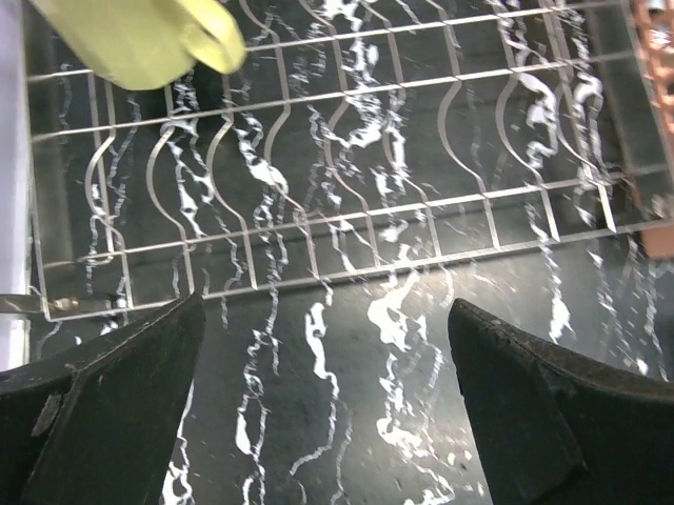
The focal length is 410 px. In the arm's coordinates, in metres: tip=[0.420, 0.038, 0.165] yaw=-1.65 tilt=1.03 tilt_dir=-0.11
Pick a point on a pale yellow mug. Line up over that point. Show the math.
Pale yellow mug: at (172, 28)
Going straight down, the gripper lands at: (319, 314)
Gap right in the picture ~ -0.084 m
Gap up in the picture ~ 0.155 m
Picture right, in the arm's axes = (cos(yaw), sin(yaw)) = (cos(-1.65), sin(-1.65)) = (-0.079, -0.997)
Picture up, in the arm's axes = (-sin(yaw), cos(yaw)) = (0.997, -0.079)
Move = gap right * picture right + gap up * picture up = -0.084 * (-0.079, -0.997) + 0.155 * (0.997, -0.079) = (0.161, 0.072) m
Target = tip + move = (0.420, 0.038) + (0.161, 0.072) = (0.581, 0.110) m
Length of the move = sqrt(0.161**2 + 0.072**2) = 0.176 m
Lined up already (within 0.02 m)? 0.176 >= 0.02, so no
